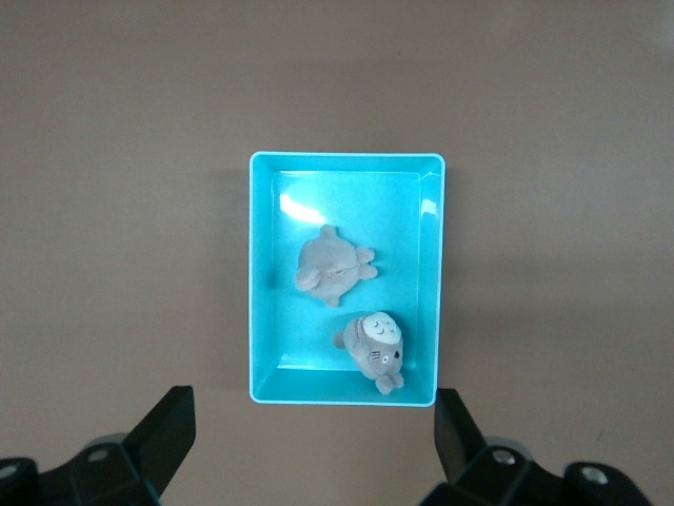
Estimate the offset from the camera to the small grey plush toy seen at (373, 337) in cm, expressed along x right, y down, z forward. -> (4.5, 10.8, 55.2)
